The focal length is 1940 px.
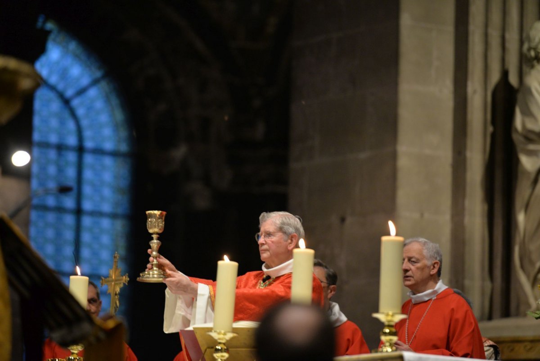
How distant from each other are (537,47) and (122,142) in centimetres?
1279

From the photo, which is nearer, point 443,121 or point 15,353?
point 443,121

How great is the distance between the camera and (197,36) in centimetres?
2691

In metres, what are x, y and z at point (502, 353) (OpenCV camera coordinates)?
(1.70, 1.26, 14.13)

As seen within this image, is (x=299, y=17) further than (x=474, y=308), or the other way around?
(x=299, y=17)

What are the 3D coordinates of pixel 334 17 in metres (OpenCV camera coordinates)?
(0.58, -1.48, 17.64)

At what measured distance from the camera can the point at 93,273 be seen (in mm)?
25349

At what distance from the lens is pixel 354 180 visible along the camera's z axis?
54.4ft

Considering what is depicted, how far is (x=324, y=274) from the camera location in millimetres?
12870

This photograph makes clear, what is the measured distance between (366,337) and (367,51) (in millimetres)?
2652

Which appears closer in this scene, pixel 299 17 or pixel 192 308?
pixel 192 308

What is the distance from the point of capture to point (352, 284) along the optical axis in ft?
52.9

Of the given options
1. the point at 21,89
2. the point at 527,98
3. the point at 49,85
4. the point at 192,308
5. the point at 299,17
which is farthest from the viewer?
the point at 49,85

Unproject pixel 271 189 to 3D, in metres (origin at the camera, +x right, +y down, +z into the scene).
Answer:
(0.02, 0.12, 27.00)

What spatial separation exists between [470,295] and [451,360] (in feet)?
25.1

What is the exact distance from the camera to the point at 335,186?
55.5 ft

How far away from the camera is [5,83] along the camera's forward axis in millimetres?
5806

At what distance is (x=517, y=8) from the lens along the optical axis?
16369 millimetres

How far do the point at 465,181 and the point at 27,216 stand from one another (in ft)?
23.0

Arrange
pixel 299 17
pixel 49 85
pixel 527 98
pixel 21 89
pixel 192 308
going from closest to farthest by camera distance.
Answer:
pixel 21 89 < pixel 192 308 < pixel 527 98 < pixel 299 17 < pixel 49 85

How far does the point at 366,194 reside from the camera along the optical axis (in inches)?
642

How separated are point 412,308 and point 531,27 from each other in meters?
3.96

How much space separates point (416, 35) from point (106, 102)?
11.1 meters
